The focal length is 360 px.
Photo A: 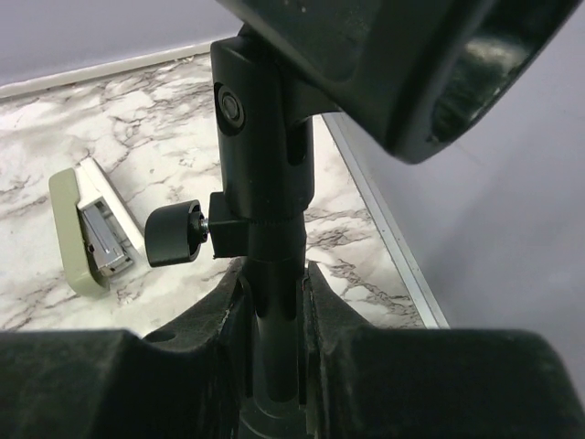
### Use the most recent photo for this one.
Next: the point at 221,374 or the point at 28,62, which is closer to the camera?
the point at 221,374

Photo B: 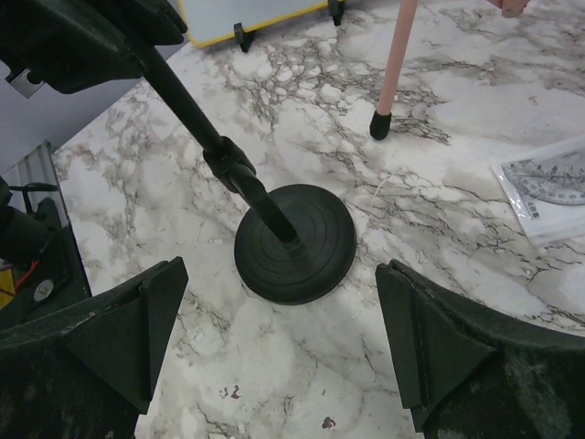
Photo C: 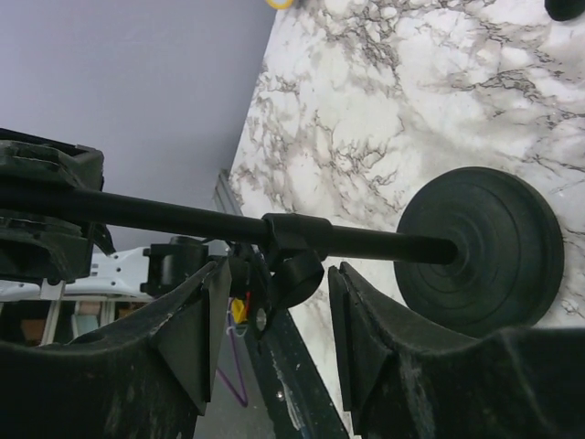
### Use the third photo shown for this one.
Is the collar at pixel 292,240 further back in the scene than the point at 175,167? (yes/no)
no

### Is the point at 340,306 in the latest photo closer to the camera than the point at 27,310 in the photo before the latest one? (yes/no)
yes

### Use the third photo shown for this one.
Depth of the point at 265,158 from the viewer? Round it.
about 56 centimeters

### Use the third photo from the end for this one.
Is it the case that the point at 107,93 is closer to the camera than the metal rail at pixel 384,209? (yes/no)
no

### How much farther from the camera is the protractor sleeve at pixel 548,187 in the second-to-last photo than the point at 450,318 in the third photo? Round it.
5 centimeters

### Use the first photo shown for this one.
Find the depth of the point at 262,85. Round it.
about 8 centimeters

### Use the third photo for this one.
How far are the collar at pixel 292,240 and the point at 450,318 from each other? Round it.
about 13 centimeters

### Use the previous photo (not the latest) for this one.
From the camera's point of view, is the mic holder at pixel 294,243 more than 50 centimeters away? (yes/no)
no

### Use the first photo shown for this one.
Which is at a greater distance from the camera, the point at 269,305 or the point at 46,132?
the point at 46,132

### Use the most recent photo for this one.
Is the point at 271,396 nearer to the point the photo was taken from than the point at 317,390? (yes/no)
no

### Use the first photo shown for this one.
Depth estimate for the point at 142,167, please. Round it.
about 31 centimeters

